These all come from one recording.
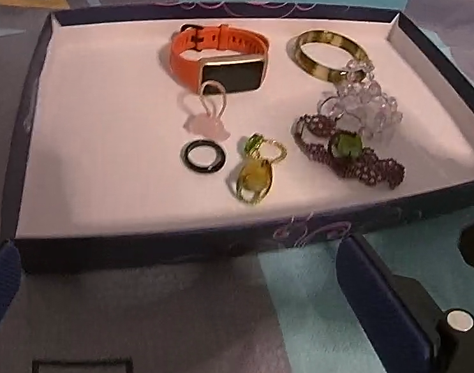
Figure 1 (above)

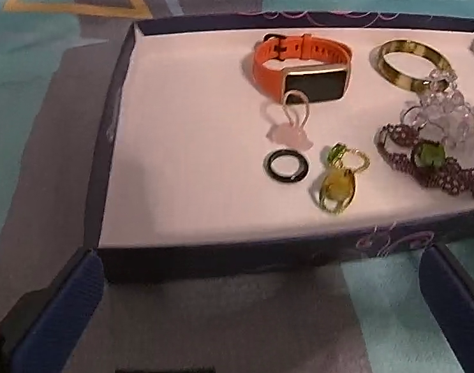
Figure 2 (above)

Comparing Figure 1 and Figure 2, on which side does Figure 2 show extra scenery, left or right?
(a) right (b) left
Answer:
(b) left
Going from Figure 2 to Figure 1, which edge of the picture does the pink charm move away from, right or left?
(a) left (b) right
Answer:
(b) right
